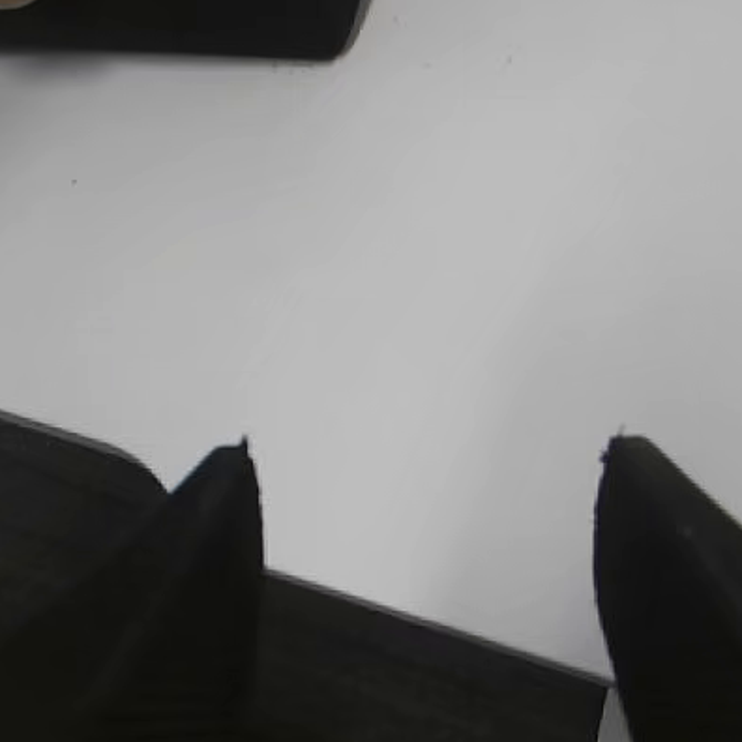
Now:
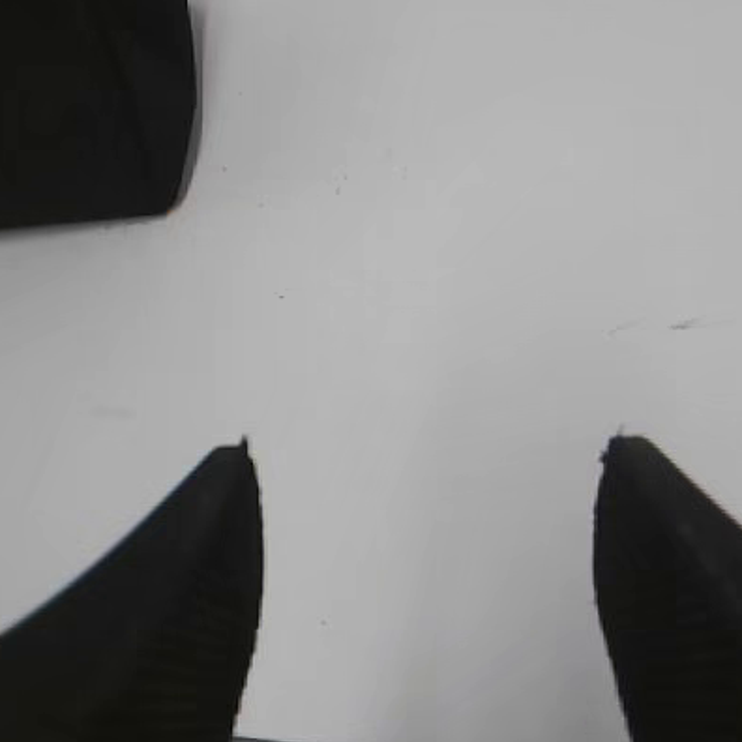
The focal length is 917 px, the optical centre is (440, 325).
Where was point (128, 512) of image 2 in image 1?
[261, 357]
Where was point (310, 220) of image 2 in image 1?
[476, 89]
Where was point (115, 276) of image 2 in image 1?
[274, 118]
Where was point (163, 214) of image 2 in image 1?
[330, 61]
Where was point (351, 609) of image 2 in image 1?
[461, 491]
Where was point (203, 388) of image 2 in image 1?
[346, 248]
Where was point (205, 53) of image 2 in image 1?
out of view
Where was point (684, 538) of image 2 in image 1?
on the gripper
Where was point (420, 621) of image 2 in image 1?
[527, 516]
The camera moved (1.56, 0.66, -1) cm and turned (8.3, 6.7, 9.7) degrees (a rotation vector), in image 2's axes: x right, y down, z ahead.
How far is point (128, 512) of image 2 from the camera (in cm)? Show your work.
Match in image 1: (261, 357)
Lens distortion: small
Corrected for the turn = (261, 357) rotated by (-8.3, -6.7, -9.7) degrees = (162, 535)
Disparity in x = 162 - 128 = 34 px
Pixels from centre = 162 - 440 = -278 px
Depth = (focal length * move right - pixels from centre * move ahead) / disparity = (917 * 1.56 - (-278) * (-1)) / 34 = (1430.52 - 278) / 34 = 1152.52 / 34 = 33.9 cm
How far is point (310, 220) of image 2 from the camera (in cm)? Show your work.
Match in image 1: (476, 89)
Lens distortion: small
Corrected for the turn = (476, 89) rotated by (-8.3, -6.7, -9.7) degrees = (341, 232)
Disparity in x = 341 - 310 = 31 px
Pixels from centre = 341 - 440 = -99 px
Depth = (focal length * move right - pixels from centre * move ahead) / disparity = (917 * 1.56 - (-99) * (-1)) / 31 = (1430.52 - 99) / 31 = 1331.52 / 31 = 43.0 cm
